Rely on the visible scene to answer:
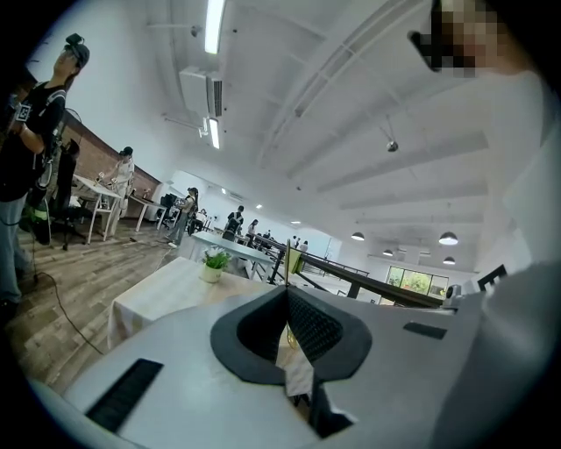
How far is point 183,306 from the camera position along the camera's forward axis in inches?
13.63

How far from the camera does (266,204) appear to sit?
15.281ft

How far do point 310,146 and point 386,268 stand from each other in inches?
248.23

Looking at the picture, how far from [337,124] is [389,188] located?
7.680 feet

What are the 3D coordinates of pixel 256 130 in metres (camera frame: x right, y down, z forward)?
(-0.653, -2.394, 2.922)

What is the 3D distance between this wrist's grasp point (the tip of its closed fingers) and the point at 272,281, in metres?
2.010

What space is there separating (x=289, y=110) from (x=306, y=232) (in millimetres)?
4007

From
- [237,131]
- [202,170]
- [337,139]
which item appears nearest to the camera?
[337,139]

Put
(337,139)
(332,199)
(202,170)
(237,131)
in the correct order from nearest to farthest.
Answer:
(337,139)
(237,131)
(202,170)
(332,199)

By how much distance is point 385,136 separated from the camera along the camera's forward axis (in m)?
1.918

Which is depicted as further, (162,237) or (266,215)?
(266,215)

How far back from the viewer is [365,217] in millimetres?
5033

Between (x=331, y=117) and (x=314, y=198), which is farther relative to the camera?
(x=314, y=198)

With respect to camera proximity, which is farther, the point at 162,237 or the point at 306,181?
the point at 306,181

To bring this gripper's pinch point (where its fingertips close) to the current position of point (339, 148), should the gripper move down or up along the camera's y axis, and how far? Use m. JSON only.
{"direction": "up", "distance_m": 1.838}

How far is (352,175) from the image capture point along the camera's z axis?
339.3 centimetres

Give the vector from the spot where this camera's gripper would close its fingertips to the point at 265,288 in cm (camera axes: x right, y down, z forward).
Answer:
(-11.9, 37.2, 70.4)

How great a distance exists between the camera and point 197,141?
3527 millimetres

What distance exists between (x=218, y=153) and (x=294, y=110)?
317.9cm

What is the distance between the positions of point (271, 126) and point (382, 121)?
2342mm

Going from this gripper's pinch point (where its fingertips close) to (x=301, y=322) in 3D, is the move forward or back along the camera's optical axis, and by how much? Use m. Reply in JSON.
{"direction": "back", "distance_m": 0.034}

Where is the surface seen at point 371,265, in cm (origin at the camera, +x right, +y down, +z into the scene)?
(403.1, 186.1, 520.1)

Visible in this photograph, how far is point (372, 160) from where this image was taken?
2629mm

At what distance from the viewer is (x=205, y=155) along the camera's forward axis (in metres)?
3.904

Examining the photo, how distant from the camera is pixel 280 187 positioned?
15.467ft

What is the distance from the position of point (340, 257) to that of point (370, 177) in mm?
3303

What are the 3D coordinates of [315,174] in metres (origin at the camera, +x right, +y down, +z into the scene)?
(1.059, -1.586, 4.036)
